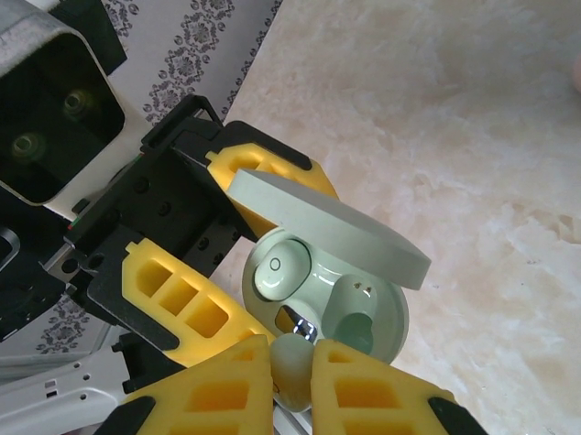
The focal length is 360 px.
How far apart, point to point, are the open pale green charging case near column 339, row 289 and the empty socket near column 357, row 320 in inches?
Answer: 0.4
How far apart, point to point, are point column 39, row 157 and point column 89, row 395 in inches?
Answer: 12.7
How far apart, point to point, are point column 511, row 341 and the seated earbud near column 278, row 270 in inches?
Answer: 11.0
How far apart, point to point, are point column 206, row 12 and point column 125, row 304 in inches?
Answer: 23.9
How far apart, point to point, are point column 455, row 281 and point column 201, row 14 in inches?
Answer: 21.8
